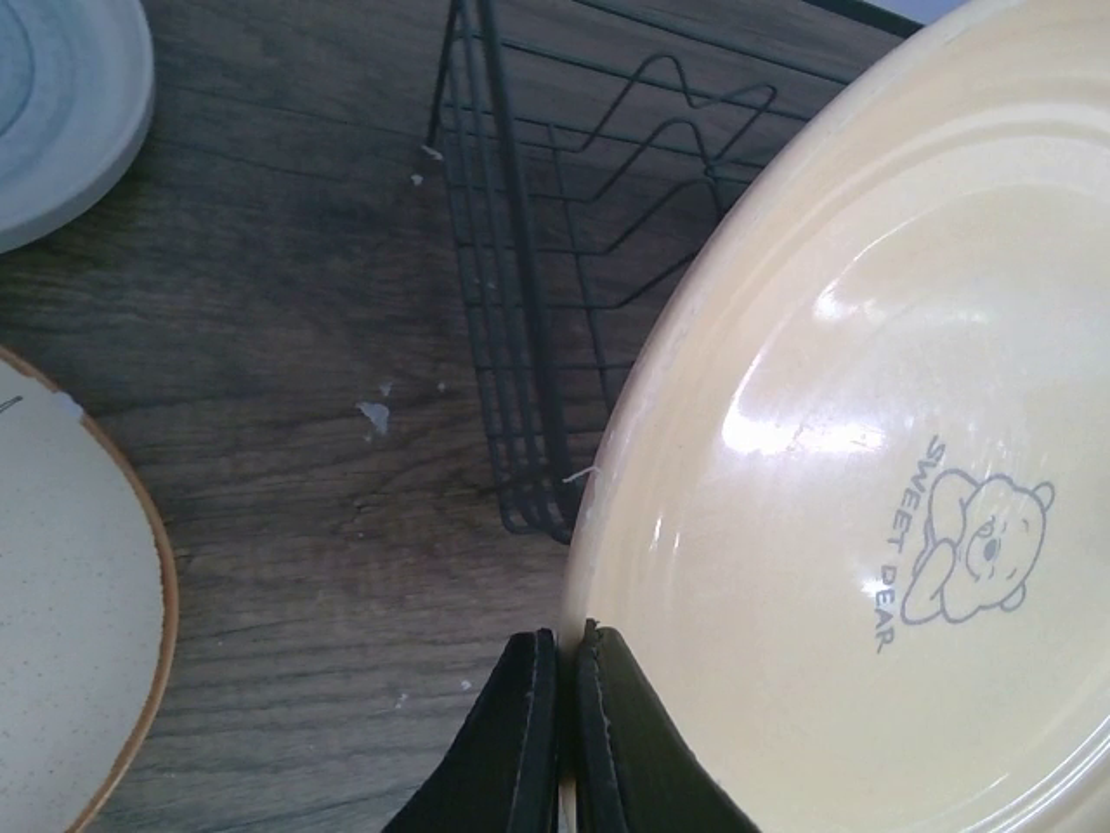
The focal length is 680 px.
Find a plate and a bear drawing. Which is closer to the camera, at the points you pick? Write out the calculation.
Plate: pixel (87, 556), depth ≈ 21.4 cm
Bear drawing: pixel (984, 528), depth ≈ 13.8 cm
Depths: 13.8 < 21.4
Closer: bear drawing
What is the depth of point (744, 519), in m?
0.114
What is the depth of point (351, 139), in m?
0.317
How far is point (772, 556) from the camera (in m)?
0.118
